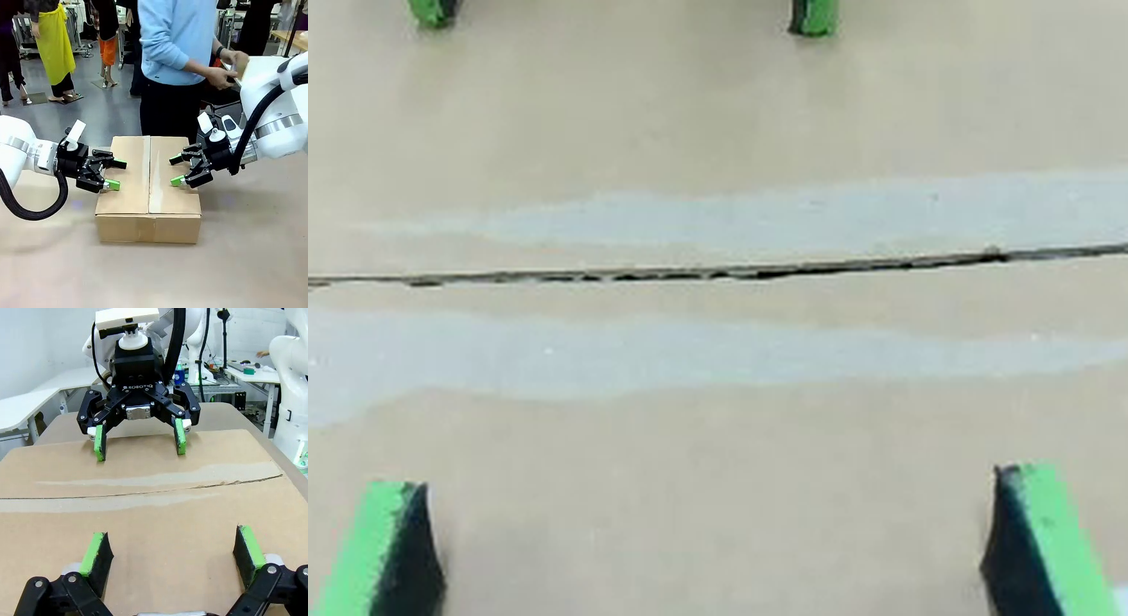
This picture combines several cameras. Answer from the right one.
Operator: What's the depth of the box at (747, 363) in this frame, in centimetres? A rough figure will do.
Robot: 18 cm.
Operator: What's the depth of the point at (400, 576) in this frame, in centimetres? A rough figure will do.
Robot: 13 cm.
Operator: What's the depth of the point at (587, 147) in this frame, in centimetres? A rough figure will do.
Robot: 25 cm.
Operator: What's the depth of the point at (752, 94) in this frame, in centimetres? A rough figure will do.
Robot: 26 cm.
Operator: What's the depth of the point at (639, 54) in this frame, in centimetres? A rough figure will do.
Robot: 27 cm.
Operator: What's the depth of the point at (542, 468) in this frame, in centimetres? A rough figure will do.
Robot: 17 cm.
